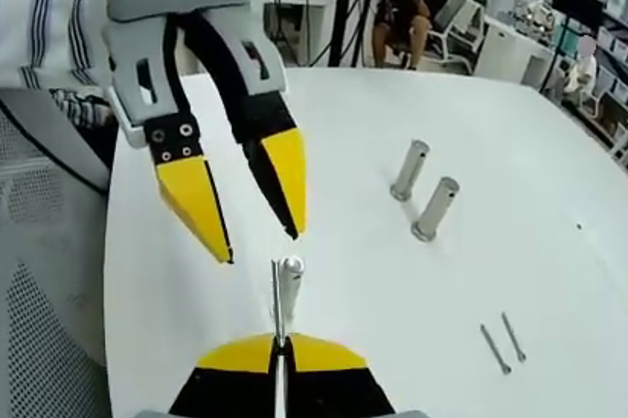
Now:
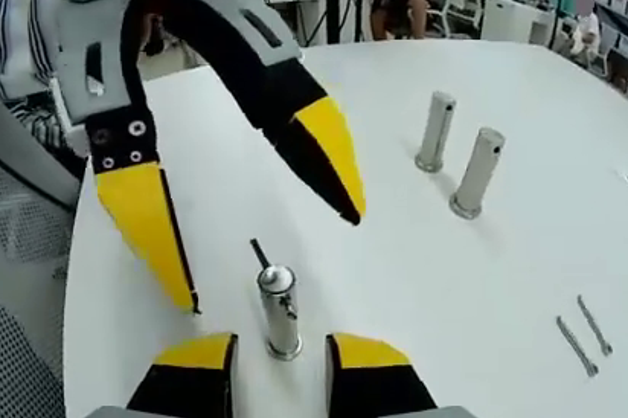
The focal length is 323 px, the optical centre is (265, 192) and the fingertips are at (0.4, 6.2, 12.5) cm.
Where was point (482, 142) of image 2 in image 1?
[442, 187]
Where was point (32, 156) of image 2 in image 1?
[70, 142]
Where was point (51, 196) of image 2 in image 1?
[85, 179]
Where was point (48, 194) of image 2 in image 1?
[83, 178]
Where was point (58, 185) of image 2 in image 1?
[90, 168]
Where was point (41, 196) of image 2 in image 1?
[78, 178]
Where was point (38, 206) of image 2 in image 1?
[76, 187]
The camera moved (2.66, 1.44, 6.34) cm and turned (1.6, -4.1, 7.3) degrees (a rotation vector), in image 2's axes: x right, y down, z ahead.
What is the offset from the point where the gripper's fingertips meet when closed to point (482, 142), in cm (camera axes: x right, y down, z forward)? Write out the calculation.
Match in image 1: (442, 187)
Lens distortion: too large to triangulate
Depth by eye ≈ 17.0 cm
Right of the camera ≈ 13.8 cm
Down from the camera ≈ -3.2 cm
Offset = (right, down, depth) − fingertips = (13.8, -3.2, 17.0) − (0.4, 6.2, 12.5) = (13.4, -9.4, 4.5) cm
Between the fingers? no
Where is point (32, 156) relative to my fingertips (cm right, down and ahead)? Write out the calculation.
Match in image 1: (70, 142)
Lens distortion: too large to triangulate
Depth by eye ≈ 22.8 cm
Right of the camera ≈ -20.4 cm
Down from the camera ≈ -3.2 cm
Offset = (right, down, depth) − fingertips = (-20.4, -3.2, 22.8) − (0.4, 6.2, 12.5) = (-20.8, -9.4, 10.3) cm
Between the fingers? no
